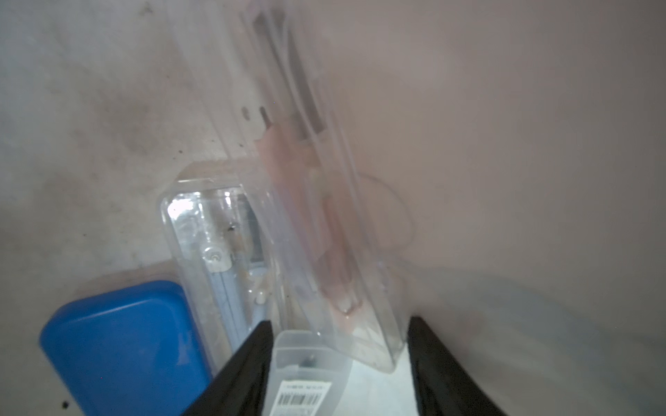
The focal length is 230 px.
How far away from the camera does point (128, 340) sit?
0.121 m

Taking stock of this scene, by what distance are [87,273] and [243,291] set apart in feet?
0.303

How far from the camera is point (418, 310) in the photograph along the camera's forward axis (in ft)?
0.336

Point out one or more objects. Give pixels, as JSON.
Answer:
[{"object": "barcode label", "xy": [304, 395]}]

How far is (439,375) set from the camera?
0.072m

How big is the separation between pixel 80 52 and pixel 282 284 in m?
0.117

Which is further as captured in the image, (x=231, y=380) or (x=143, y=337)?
(x=143, y=337)

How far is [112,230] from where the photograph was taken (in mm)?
116

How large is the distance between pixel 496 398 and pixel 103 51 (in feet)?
0.652

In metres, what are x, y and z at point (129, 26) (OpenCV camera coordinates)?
(-0.077, -0.064, 0.089)

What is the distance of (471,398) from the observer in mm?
62

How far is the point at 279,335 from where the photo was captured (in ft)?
0.359

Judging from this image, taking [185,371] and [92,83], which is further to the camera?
[185,371]

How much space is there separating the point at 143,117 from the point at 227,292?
0.260 feet

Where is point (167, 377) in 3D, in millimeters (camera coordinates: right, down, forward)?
(-96, 92, 135)

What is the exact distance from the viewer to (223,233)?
98 millimetres

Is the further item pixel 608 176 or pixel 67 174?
pixel 67 174

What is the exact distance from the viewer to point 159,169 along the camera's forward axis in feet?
0.348
